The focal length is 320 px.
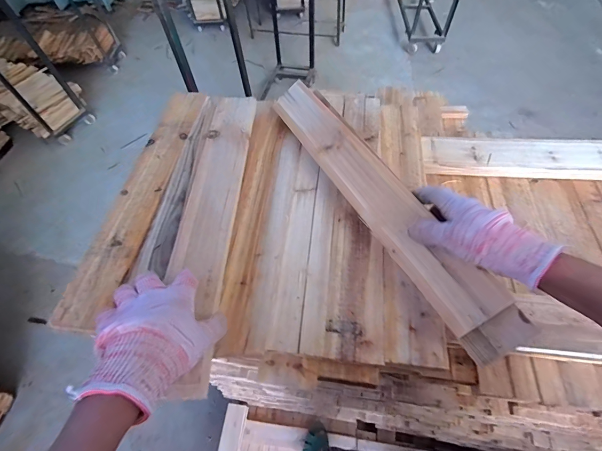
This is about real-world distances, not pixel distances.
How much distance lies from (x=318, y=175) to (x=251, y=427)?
1085 millimetres

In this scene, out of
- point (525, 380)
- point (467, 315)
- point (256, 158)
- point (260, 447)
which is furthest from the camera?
point (260, 447)

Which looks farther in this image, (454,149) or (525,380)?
(454,149)

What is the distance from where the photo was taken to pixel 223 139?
542mm

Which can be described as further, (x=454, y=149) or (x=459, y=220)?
(x=454, y=149)

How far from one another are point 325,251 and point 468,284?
185 mm

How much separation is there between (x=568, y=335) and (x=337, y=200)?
348 mm

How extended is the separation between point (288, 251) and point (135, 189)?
28.3cm

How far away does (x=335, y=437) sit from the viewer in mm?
1159

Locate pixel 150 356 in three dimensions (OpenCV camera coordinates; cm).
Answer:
(-12.6, 11.0, 26.3)

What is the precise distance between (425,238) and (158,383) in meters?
0.314

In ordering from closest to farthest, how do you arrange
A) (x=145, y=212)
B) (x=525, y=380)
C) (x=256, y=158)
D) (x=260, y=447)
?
(x=525, y=380) → (x=145, y=212) → (x=256, y=158) → (x=260, y=447)

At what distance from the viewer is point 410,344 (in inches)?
14.85

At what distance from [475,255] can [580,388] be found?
0.800 feet

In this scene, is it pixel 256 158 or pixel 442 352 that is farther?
pixel 256 158

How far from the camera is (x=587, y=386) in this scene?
0.393 m

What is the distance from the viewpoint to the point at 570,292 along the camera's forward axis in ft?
1.028

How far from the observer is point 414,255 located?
0.397 m

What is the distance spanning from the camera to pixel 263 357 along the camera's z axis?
391 mm

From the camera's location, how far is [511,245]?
0.319 metres

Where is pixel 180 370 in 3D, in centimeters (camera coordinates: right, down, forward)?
(-10.8, 13.0, 28.3)

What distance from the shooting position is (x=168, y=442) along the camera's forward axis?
1.756m

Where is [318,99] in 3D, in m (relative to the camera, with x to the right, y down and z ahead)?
(0.031, -0.222, 0.558)
